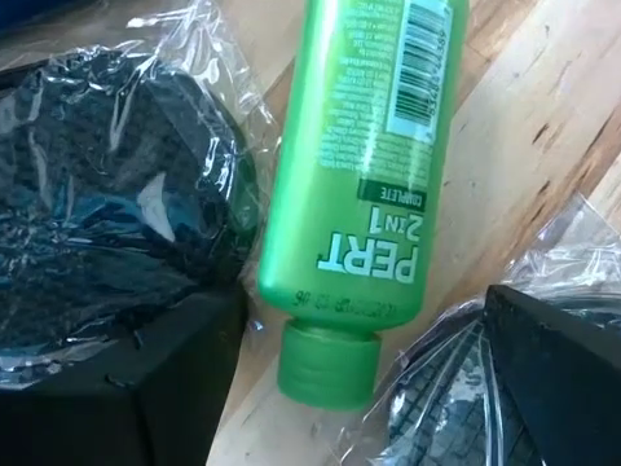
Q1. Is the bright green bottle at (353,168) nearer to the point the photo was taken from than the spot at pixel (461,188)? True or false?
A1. true

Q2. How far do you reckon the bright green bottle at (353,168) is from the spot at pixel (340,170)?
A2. about 0.002 meters

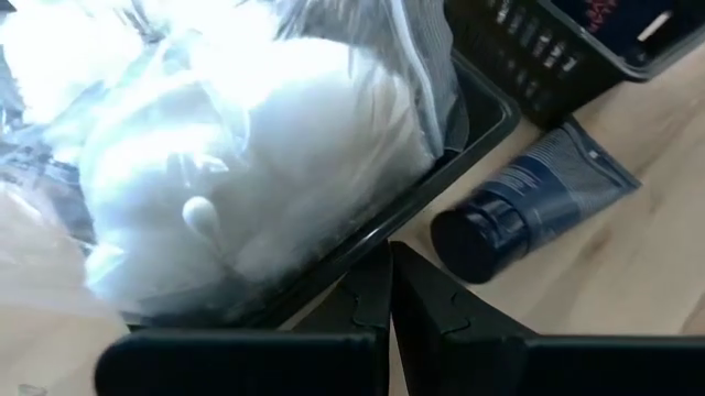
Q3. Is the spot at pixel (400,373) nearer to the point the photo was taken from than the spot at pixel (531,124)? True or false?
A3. true

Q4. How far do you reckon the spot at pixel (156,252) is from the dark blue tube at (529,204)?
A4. about 0.115 meters

